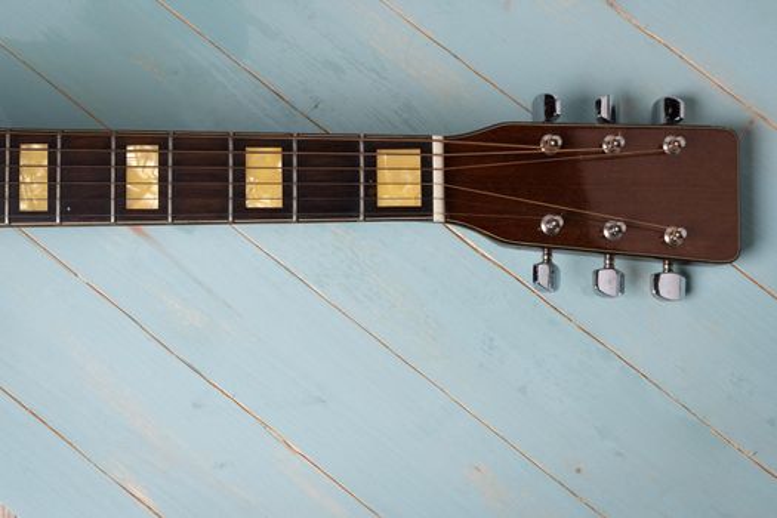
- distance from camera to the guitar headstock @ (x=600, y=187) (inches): 27.1
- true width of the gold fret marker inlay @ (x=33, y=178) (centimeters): 1.4
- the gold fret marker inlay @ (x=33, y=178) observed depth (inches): 26.8
